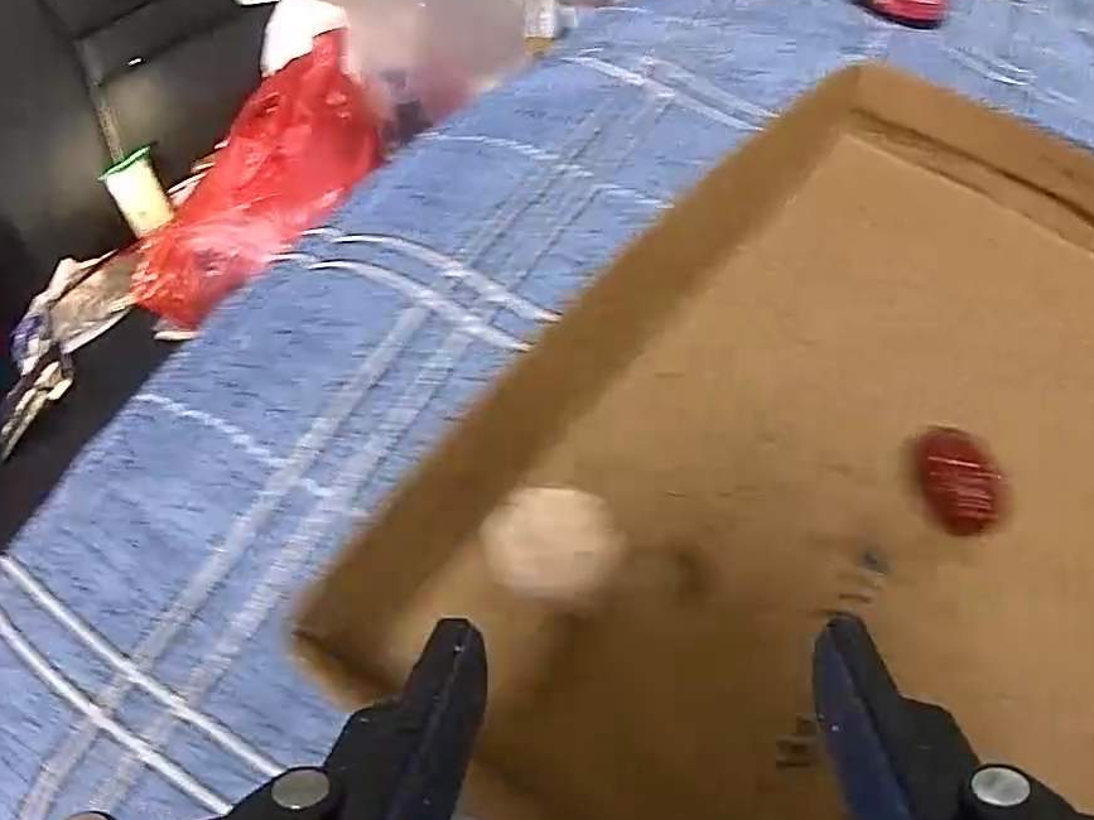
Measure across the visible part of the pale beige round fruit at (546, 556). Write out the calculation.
Physical span ~ 2.7 cm
Edges: (532, 601), (570, 487)
Span in pixels = sqrt((570 - 532)**2 + (601 - 487)**2) = 120 px
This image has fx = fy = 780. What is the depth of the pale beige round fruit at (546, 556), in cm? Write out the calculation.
Distance from the camera = focal length * physical span / span in pixels = 780 * 2.7 / 120 = 17.6 cm
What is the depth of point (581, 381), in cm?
21.0
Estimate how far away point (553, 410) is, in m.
0.20
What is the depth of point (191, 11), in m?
0.72
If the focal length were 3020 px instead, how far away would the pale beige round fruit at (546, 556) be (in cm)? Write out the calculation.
Distance from the camera = focal length * physical span / span in pixels = 3020 * 2.7 / 120 = 68.0 cm
